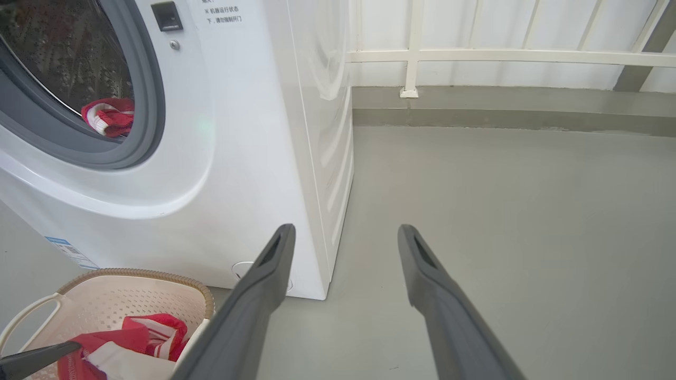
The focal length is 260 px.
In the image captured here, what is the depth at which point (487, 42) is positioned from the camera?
96.9 cm

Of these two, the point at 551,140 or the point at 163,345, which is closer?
the point at 163,345

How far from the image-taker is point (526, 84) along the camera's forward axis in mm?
1107

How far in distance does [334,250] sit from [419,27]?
921 millimetres

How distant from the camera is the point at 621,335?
1.401 feet

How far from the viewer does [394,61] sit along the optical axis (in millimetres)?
1067

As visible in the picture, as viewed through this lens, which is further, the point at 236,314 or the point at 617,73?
the point at 617,73

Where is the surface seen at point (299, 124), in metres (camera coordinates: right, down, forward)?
(-0.040, -0.094, 0.283)

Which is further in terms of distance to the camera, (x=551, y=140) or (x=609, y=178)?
(x=551, y=140)

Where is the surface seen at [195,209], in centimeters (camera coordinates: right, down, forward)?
(-20.1, -0.1, 36.9)

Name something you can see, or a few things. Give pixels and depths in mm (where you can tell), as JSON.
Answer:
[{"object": "drum", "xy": [68, 53], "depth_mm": 473}, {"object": "grey rubber ring", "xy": [151, 121]}]

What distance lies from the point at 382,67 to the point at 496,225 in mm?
843

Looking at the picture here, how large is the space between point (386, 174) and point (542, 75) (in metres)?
0.898

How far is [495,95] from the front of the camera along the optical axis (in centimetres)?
105.2

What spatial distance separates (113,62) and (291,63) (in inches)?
24.56

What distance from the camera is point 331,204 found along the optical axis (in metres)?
0.482

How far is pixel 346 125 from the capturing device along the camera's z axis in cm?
59.7

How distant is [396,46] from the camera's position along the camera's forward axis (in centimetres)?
103.6
